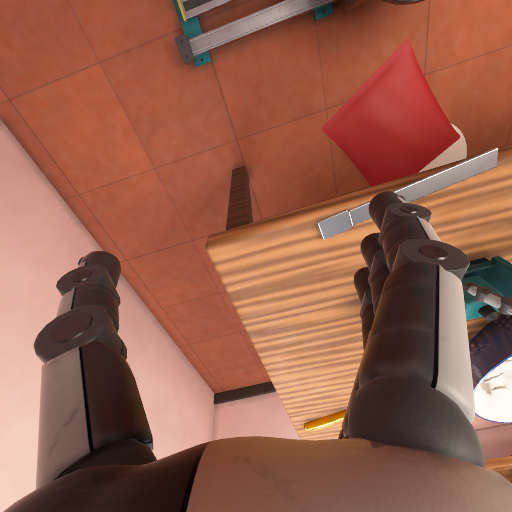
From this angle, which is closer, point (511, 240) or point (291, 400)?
point (511, 240)

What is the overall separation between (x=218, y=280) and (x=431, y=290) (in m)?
1.40

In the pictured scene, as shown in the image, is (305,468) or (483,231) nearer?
(305,468)

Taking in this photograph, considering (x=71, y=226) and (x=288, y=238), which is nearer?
(x=288, y=238)

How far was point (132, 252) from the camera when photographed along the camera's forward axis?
1295 mm

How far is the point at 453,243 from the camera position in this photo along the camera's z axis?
52.0 cm

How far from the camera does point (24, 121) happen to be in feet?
3.12

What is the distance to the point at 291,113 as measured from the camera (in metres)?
0.98

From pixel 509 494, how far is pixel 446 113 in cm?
138.8

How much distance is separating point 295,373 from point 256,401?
1.45 m

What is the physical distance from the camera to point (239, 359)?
6.071ft

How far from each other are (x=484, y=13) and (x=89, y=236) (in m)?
1.82

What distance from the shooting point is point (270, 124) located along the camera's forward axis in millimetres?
1002

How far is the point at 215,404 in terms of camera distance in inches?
80.19

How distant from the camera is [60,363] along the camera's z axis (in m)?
0.07

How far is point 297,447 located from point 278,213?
1211 mm

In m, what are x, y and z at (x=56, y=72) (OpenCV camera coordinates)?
(-0.712, -0.655, 0.876)

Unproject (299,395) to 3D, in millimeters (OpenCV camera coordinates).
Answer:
(147, 471, 828)

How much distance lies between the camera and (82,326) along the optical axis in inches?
3.22

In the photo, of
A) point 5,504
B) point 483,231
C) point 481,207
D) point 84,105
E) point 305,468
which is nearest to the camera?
point 305,468

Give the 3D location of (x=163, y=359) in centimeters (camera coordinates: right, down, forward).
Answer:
(-57.6, 64.5, 152.8)

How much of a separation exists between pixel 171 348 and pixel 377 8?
193.8 cm

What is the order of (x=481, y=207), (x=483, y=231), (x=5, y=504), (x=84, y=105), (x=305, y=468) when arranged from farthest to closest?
(x=84, y=105)
(x=5, y=504)
(x=483, y=231)
(x=481, y=207)
(x=305, y=468)
